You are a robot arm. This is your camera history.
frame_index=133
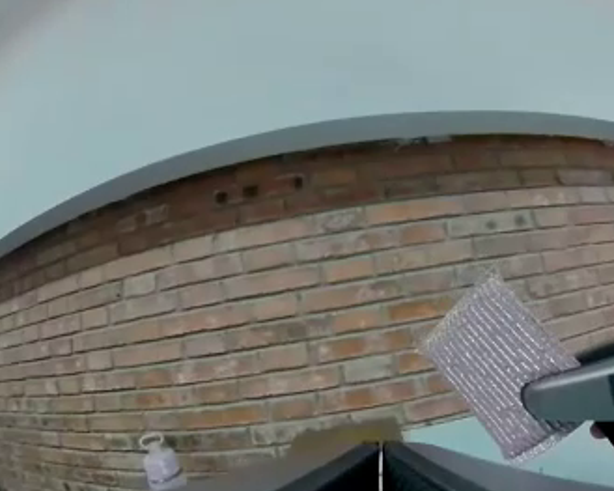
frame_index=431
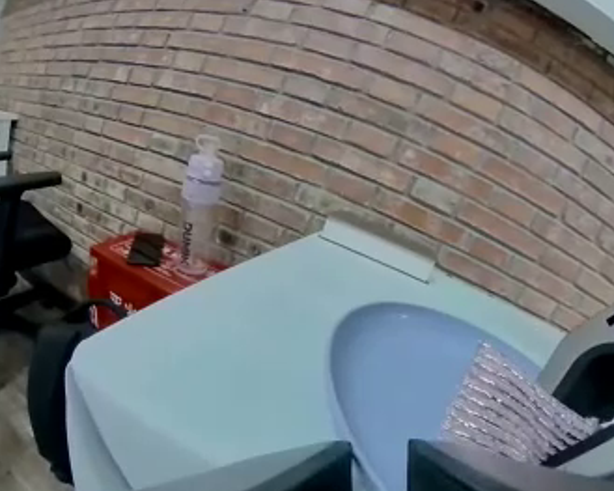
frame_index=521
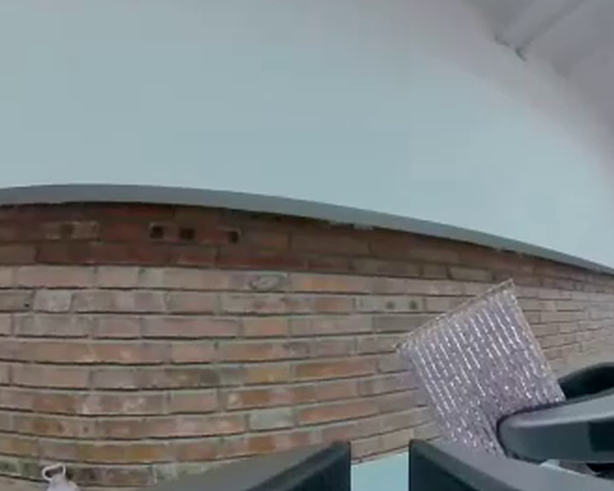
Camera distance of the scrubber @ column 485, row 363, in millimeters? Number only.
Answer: 136
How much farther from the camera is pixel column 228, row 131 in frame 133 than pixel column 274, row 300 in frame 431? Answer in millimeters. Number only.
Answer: 319
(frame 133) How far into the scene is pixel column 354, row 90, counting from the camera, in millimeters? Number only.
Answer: 597
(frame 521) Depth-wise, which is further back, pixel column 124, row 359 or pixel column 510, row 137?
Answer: pixel column 510, row 137
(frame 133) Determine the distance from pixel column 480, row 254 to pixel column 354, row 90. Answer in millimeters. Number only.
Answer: 493
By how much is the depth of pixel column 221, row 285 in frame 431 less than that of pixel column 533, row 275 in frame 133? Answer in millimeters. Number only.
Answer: 315
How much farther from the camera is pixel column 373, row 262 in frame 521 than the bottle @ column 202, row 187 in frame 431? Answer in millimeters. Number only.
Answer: 221
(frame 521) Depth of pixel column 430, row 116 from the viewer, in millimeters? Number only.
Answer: 948
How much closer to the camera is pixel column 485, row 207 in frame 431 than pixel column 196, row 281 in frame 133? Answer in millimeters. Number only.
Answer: 93
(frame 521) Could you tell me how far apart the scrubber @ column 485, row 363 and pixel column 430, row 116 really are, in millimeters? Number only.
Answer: 1034
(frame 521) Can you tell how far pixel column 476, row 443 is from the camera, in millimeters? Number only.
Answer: 123
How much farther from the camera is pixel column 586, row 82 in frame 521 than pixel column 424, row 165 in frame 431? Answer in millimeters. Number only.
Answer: 1053
